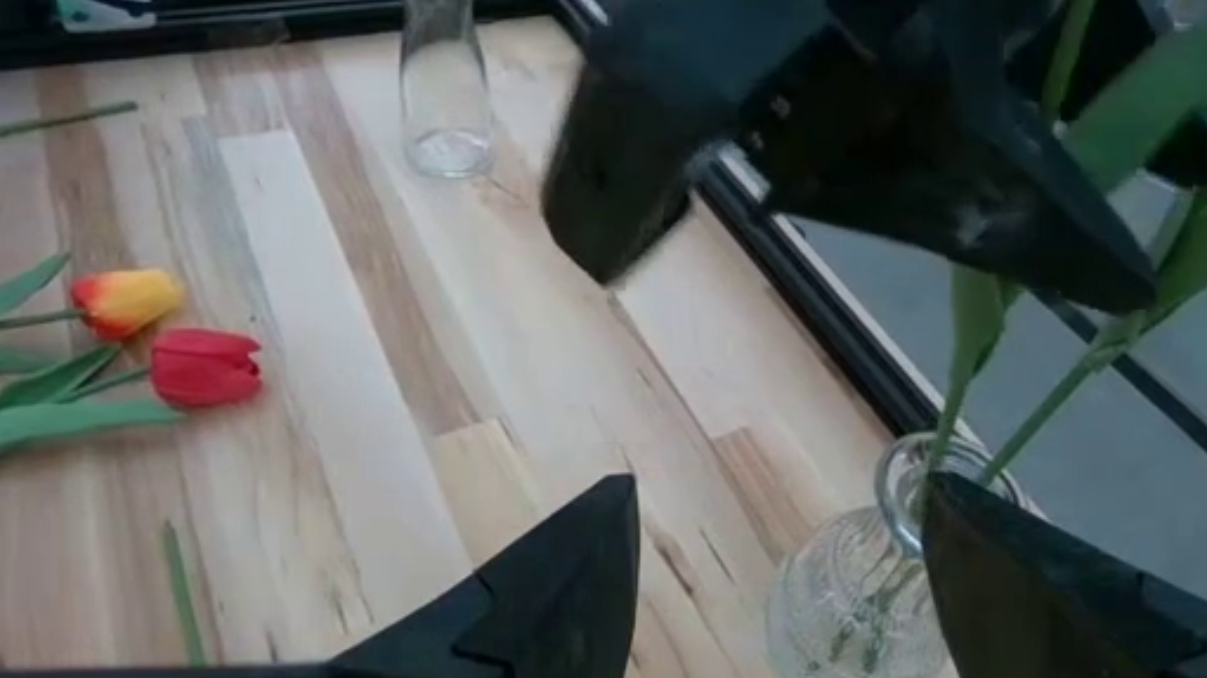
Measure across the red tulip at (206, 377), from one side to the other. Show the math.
Real size ≈ 3.4 cm
Edge pixels: (206, 331), (206, 405)
Size in pixels = 405 − 331 = 74 px
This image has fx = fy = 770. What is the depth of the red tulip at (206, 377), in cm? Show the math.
Distance from the camera = focal length × real size / size in pixels = 770 × 3.4 / 74 = 35.4 cm
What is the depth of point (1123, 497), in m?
1.53
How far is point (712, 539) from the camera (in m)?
0.36
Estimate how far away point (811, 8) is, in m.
0.11
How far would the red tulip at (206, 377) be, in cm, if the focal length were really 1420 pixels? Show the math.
Distance from the camera = focal length × real size / size in pixels = 1420 × 3.4 / 74 = 65.2 cm
